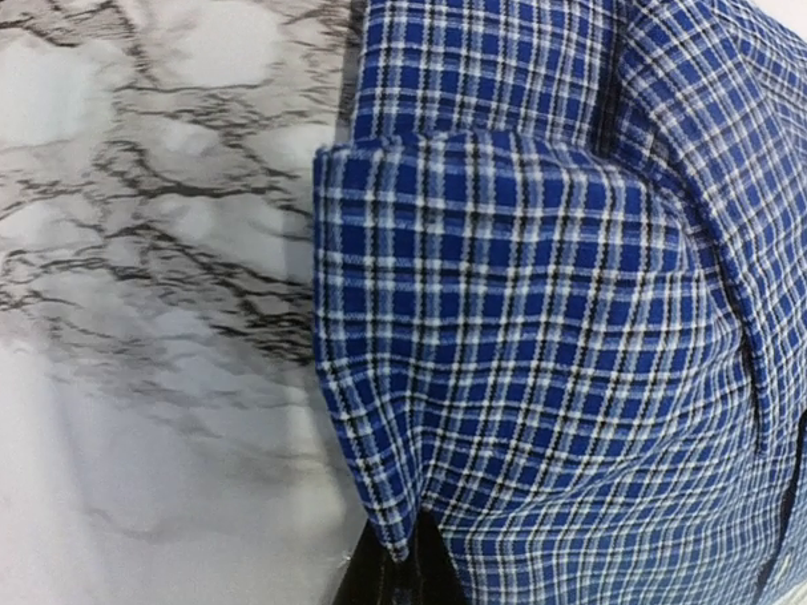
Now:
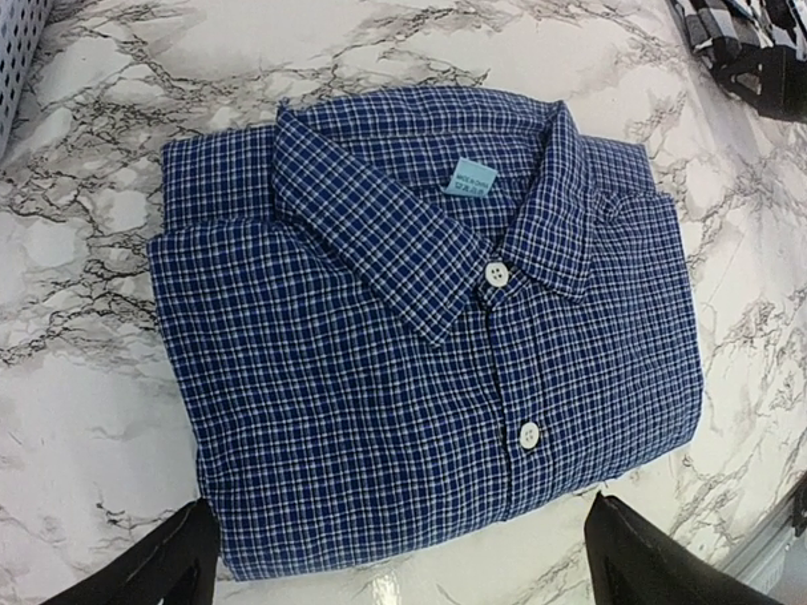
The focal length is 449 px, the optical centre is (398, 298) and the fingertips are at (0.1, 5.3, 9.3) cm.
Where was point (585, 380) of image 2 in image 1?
out of view
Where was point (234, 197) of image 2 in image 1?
[537, 85]
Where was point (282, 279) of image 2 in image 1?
[658, 335]
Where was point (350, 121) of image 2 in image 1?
[751, 39]
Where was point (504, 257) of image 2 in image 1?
out of view
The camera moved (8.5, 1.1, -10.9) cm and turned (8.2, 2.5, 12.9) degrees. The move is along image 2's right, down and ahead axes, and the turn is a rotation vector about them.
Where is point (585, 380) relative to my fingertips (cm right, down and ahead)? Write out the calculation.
Match in image 1: out of view, so can't triangulate
Depth ≈ 21.2 cm
Right of the camera ≈ 9.5 cm
Down from the camera ≈ 4.2 cm
From the fingertips = (right, down, depth) - fingertips = (9.5, 4.2, 21.2) - (0.1, 5.3, 9.3) = (9.4, -1.1, 11.9) cm
Would closing now pinch that exact spot? no
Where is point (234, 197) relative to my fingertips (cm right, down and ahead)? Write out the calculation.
Match in image 1: (537, 85)
Lens distortion: significant, but it mostly cancels in the depth
With the camera's turn undone = (537, 85) rotated by (-8.2, -2.5, -12.9) degrees = (468, 139)
Parallax in x = 468 - 234 = 234 px
Pixels from centre = 468 - 398 = 70 px
Depth = (focal length × move right - pixels from centre × move ahead) / parallax = (449 × 8.5 - 70 × (-10.9)) / 234 = (3816.5 - (-763)) / 234 = 4579.5 / 234 = 19.6 cm
Right of the camera ≈ -7.6 cm
Down from the camera ≈ -4.7 cm
From the fingertips = (right, down, depth) - fingertips = (-7.6, -4.7, 19.6) - (0.1, 5.3, 9.3) = (-7.7, -10.0, 10.3) cm
Would closing now pinch that exact spot? no
